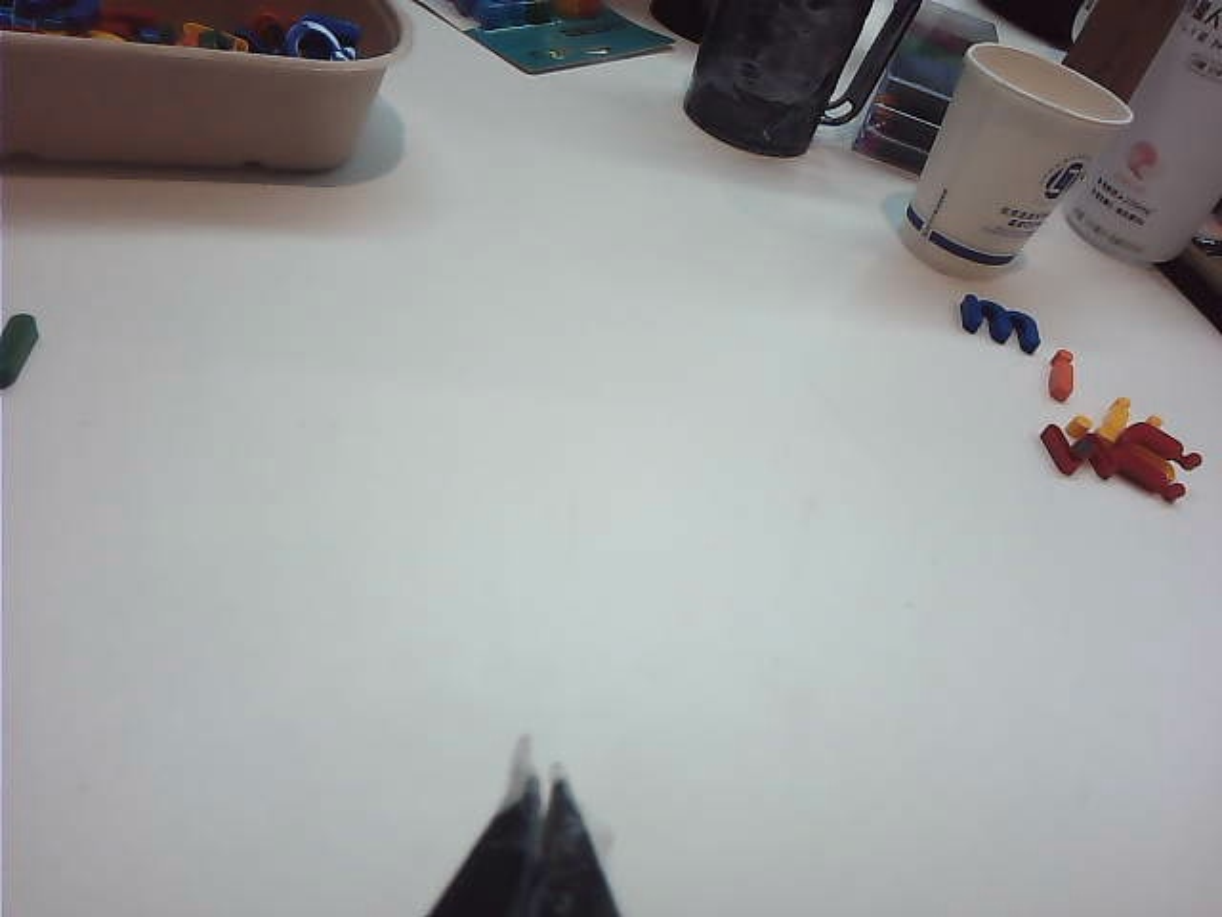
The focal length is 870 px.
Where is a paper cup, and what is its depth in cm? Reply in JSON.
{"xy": [1024, 125], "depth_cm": 35.7}
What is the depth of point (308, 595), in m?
0.202
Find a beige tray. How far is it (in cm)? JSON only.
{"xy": [83, 100], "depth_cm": 26.9}
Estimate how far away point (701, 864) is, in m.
0.182
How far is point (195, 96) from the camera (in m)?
0.281
